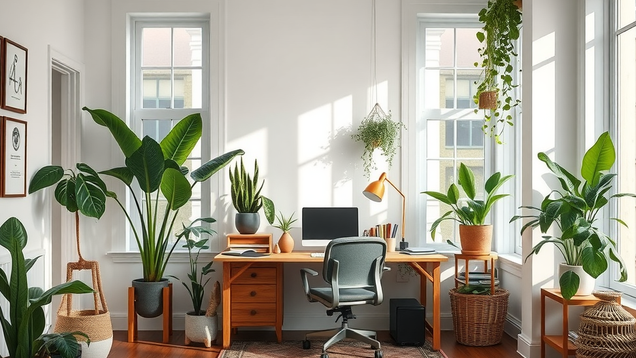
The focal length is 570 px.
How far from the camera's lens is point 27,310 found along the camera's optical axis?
9.97 ft

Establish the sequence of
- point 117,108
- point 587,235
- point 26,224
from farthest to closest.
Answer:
point 117,108, point 26,224, point 587,235

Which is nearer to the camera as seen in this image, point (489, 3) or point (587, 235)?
point (587, 235)

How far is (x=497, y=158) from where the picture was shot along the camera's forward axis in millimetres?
4891

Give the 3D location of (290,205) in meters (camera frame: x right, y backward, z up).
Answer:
(-0.24, -4.85, -0.22)

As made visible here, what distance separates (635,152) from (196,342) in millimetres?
3384

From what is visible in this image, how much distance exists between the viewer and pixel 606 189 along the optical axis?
3263mm

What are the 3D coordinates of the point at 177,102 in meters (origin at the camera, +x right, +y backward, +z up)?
(-1.24, -5.00, 0.67)

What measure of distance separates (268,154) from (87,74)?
1.69 m

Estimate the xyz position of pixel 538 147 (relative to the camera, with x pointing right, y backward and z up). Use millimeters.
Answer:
(1511, -3863, 215)

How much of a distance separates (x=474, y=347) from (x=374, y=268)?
3.49 feet

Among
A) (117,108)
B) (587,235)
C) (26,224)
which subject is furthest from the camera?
(117,108)

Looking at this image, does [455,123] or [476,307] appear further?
[455,123]

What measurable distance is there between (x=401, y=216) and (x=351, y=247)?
1.16m

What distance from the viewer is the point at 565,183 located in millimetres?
3448

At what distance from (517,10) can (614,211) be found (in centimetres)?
163

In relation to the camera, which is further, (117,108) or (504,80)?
(117,108)

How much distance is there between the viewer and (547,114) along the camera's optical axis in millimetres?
3882

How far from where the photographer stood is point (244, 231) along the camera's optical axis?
454cm

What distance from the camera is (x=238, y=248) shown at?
4443 millimetres

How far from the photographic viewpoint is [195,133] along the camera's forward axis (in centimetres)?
443

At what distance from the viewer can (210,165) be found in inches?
171

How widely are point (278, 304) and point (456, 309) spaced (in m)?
1.38
